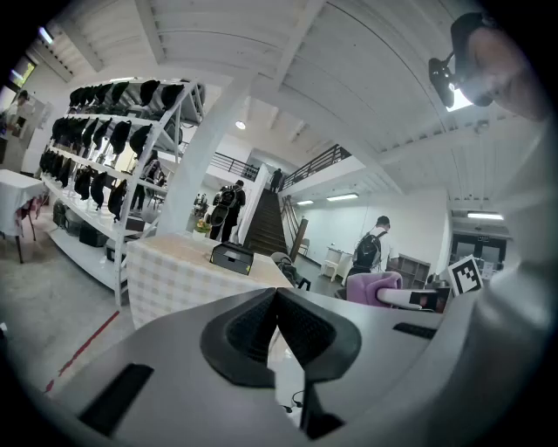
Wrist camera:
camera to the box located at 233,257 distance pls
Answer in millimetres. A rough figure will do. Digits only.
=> 603
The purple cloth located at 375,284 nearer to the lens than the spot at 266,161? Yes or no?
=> Yes.
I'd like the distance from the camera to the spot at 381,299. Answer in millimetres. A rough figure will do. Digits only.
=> 176
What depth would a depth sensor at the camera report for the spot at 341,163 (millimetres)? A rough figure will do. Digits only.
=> 2803
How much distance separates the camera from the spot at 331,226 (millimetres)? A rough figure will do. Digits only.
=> 4022
